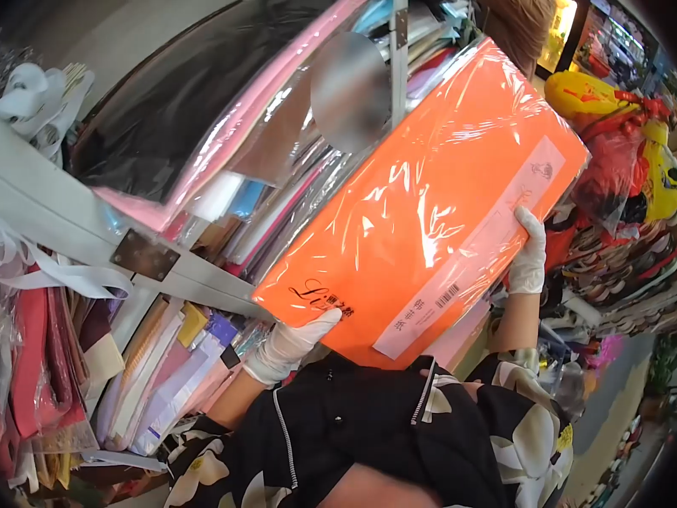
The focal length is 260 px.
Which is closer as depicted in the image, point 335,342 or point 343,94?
point 335,342

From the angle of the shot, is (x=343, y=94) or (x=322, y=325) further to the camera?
(x=343, y=94)

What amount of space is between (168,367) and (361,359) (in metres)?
0.364

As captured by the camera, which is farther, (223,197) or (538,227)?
(538,227)

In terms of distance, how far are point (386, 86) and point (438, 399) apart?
59.3cm

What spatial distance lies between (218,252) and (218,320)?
5.35 inches

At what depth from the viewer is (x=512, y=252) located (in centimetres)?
34.6

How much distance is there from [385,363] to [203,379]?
1.209ft

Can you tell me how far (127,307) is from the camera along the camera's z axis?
0.279m

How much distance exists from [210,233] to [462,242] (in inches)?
17.02

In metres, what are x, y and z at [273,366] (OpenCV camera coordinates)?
(-0.089, 0.157, 0.330)

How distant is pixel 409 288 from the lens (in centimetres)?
36.1

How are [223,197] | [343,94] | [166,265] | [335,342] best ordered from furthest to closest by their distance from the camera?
[343,94] > [335,342] > [166,265] > [223,197]

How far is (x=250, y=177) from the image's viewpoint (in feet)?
0.685

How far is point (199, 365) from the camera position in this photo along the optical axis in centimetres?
44.3

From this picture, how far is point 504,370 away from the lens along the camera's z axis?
0.271 metres

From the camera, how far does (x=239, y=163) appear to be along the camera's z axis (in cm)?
20.4

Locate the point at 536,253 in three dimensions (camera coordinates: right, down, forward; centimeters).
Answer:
(32.2, -0.1, 32.9)

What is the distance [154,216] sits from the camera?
0.151 m

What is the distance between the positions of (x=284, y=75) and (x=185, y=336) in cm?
44.4

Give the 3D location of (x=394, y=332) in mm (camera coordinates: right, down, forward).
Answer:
(85, 117, 371)

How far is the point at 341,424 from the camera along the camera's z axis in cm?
21.2

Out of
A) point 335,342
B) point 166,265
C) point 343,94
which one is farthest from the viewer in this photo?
point 343,94
